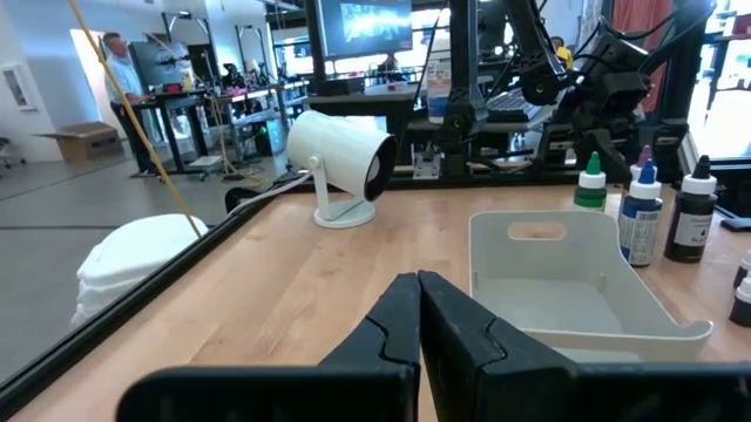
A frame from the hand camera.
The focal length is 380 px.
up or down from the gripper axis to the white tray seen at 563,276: down
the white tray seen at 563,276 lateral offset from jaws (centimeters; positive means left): -18.5
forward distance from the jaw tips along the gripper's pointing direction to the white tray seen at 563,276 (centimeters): 25.8
